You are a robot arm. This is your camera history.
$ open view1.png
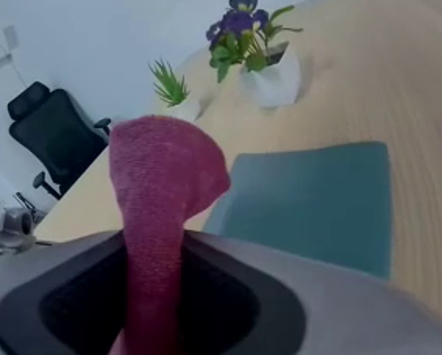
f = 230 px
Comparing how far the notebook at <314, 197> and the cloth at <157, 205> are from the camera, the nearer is the cloth.
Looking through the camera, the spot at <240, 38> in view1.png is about 252 mm away.
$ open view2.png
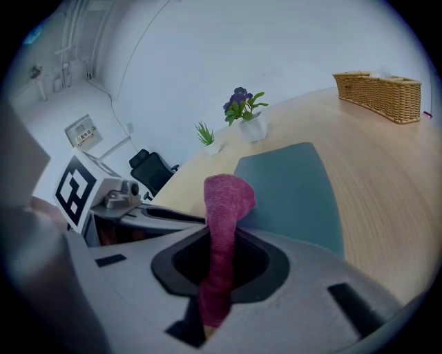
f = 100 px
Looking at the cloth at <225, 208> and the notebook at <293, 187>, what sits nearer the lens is the cloth.
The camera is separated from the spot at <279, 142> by 231 mm.
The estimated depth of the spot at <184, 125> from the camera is 1069 mm.
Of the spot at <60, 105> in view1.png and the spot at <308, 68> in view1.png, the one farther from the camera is the spot at <60, 105> in view1.png.
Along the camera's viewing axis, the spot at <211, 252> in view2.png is 83 mm out.
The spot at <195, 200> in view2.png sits 237 mm from the camera.
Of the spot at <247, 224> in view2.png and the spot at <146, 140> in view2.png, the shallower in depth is the spot at <247, 224> in view2.png.
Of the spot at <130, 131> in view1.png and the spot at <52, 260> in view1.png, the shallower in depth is the spot at <52, 260> in view1.png.
